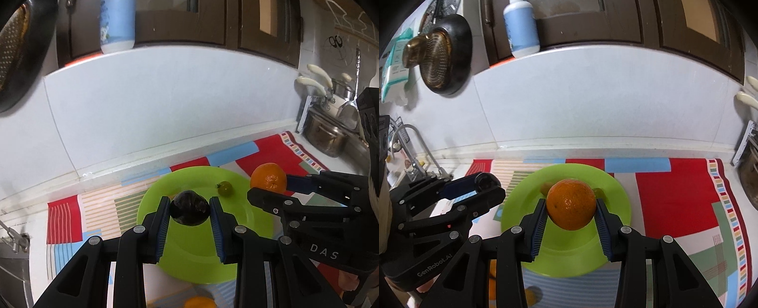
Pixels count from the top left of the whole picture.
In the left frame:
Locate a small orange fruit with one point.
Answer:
(199, 305)

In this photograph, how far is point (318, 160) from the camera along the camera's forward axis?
368mm

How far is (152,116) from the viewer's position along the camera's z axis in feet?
0.85

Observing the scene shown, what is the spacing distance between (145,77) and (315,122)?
0.55m

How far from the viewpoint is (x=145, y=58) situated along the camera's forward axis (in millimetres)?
196

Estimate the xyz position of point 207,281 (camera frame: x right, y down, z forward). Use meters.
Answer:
(0.022, 0.155, 0.140)

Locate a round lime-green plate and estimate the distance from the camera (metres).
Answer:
[191,257], 0.176 metres

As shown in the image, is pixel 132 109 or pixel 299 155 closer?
pixel 132 109

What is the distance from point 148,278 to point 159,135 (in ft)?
0.80

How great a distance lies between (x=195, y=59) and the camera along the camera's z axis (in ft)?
0.76

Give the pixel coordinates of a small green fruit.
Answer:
(224, 187)

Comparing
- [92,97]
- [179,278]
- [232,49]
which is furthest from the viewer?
[232,49]

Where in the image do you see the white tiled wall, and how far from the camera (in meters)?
(166, 105), 0.259 meters

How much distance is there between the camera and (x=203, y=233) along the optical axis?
0.690 ft

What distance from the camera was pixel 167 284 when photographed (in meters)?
0.15

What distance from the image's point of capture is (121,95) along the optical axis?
21.3cm

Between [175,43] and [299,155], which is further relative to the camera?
[299,155]

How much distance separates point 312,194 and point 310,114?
1.091 ft

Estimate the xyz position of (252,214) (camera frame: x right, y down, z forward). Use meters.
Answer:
(0.107, 0.101, 0.227)

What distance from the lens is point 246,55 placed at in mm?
263

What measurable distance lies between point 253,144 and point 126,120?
12.69 inches
